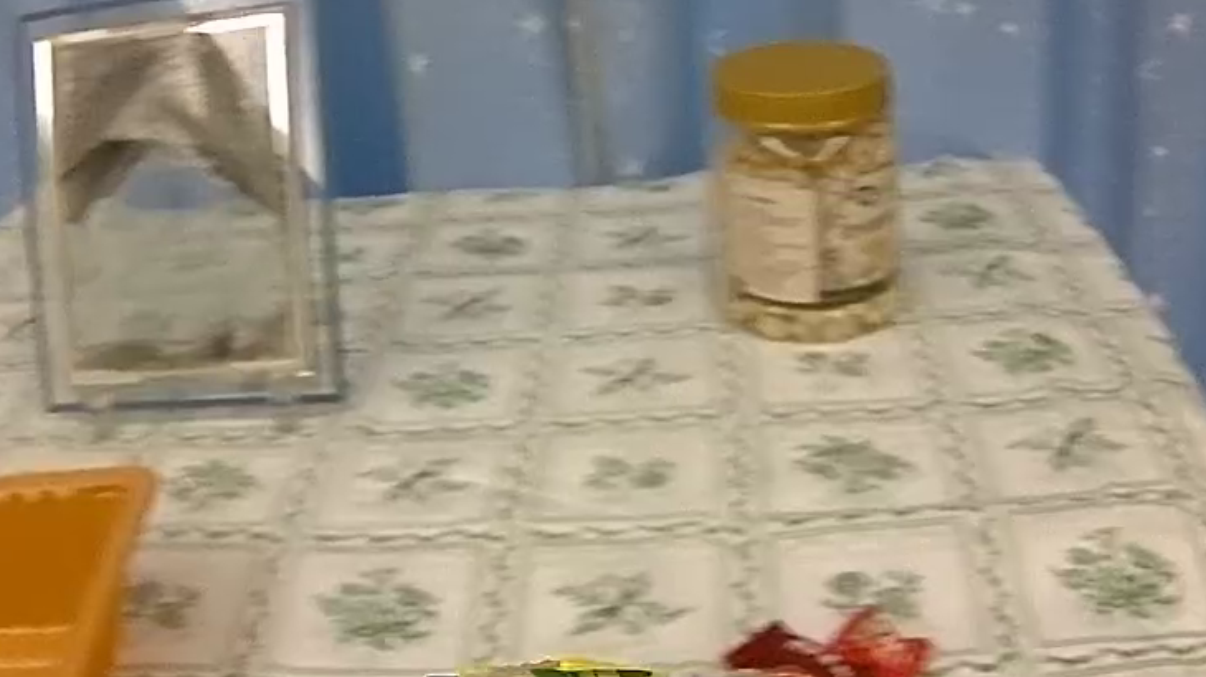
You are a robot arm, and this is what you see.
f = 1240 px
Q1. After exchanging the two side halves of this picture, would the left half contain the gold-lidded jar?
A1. Yes

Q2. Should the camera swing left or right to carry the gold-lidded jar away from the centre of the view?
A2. Left

